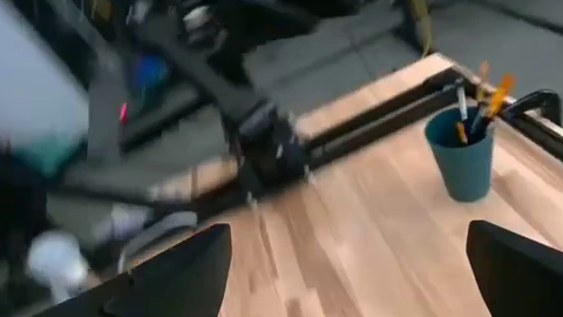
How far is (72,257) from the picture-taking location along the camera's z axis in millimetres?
557

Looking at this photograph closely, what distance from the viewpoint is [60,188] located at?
58.7cm

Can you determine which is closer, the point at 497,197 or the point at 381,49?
the point at 497,197

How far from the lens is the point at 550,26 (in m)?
2.174

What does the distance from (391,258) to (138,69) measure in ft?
3.368

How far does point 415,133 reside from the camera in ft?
2.047

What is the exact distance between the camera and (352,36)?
3.194 metres

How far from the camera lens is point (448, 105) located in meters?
0.642

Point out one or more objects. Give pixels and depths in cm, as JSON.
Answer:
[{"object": "cup", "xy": [461, 160], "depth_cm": 42.6}]

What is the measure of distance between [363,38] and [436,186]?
2.799 meters

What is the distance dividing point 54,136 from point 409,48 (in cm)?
313.2

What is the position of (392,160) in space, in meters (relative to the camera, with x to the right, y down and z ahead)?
(0.180, 0.003, 0.599)

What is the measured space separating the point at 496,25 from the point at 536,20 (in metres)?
0.236

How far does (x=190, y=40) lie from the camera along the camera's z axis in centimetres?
32.7

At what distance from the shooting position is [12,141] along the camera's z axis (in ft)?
11.341

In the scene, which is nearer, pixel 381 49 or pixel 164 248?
pixel 164 248

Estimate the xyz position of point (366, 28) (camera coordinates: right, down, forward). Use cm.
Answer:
(72.8, -110.0, 319.7)

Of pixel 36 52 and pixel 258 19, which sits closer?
pixel 258 19
